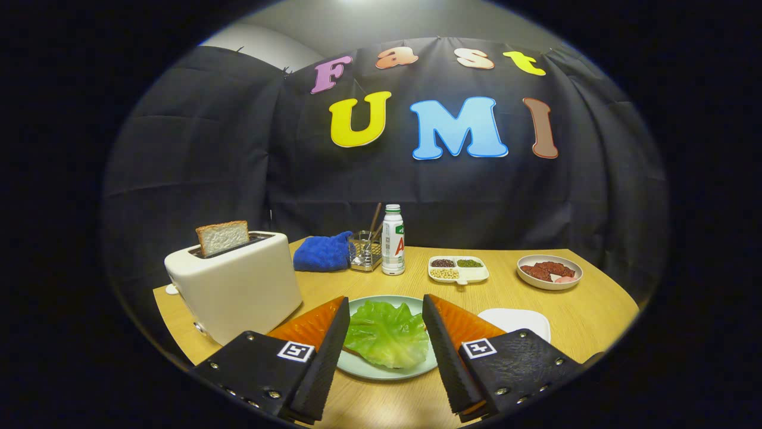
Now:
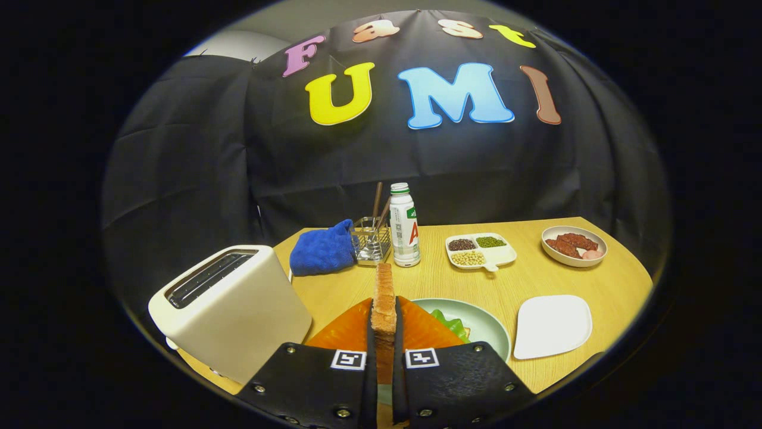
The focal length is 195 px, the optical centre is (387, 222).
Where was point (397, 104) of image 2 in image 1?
[406, 134]
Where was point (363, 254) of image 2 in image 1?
[356, 260]
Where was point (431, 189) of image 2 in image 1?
[426, 215]
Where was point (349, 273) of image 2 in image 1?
[341, 274]
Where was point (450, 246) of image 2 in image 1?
[432, 263]
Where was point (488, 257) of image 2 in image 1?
[462, 274]
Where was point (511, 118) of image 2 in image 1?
[504, 153]
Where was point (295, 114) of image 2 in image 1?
[317, 132]
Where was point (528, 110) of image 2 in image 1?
[525, 144]
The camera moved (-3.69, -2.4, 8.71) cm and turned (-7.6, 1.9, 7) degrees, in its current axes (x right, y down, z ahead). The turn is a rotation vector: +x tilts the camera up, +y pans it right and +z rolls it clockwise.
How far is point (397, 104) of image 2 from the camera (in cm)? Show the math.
In image 1: (406, 134)
Lens distortion: too large to triangulate
Estimated depth ≈ 55.6 cm
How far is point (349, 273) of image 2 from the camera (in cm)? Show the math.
In image 1: (341, 274)
Lens distortion: too large to triangulate
Estimated depth ≈ 43.2 cm
